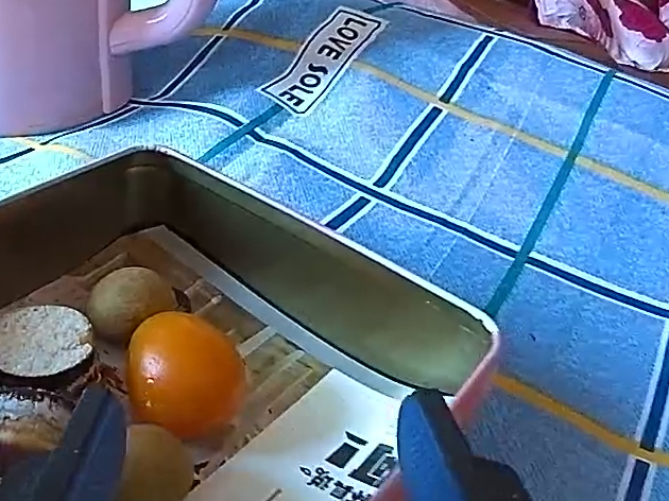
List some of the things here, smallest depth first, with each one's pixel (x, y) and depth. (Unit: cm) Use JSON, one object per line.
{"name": "orange fruit", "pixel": [185, 376], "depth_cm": 17.5}
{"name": "round brown fruit", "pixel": [122, 300], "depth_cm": 20.2}

